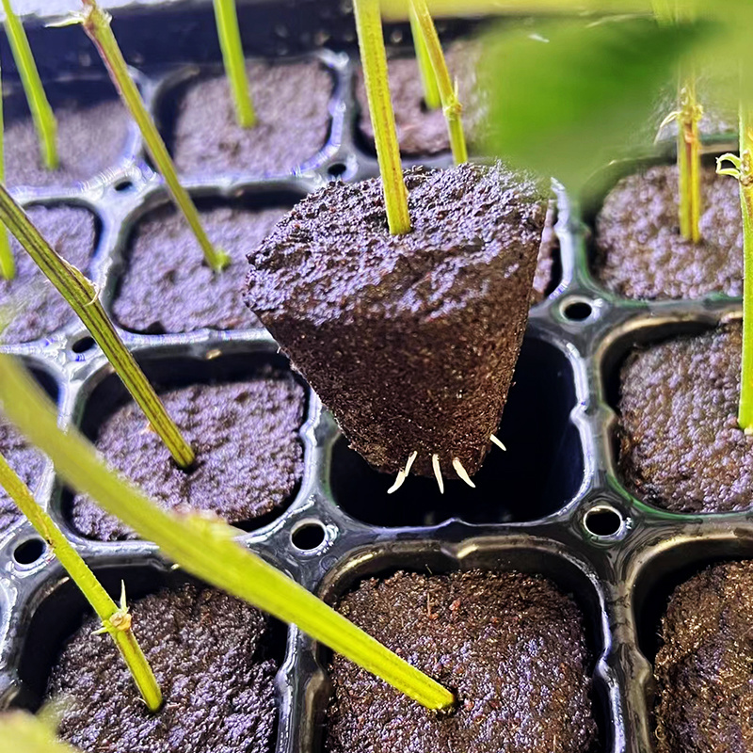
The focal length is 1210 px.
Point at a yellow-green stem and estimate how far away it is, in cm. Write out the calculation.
Location: (690, 160)
Edges: (688, 75), (690, 239)
Span in the image = √((690 - 688)² + (239 - 75)²) = 164 px
Real span ≈ 3.2 cm
Distance = focal length · real span / span in the image = 1210 · 3.2 / 164 = 23.6 cm
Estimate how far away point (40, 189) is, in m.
0.296
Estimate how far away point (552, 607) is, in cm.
20.7
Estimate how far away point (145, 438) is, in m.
0.241
